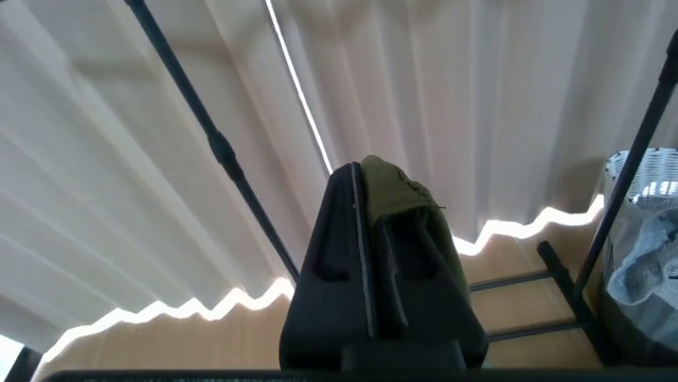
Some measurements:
> Compare the point at x=175, y=341 with the point at x=621, y=313: which one is closer to the camera?
the point at x=621, y=313
> Of the point at x=233, y=193 and the point at x=86, y=89, which is a longer way from the camera?
the point at x=233, y=193
> So how much further back is the point at x=134, y=230 than the point at x=50, y=68, then?
0.33 metres
> what is distance of the point at x=506, y=252 to the camera
1.19 metres
> Taking depth into account, what's the distance between the point at x=50, y=68 and the point at x=86, y=89?
0.07 metres
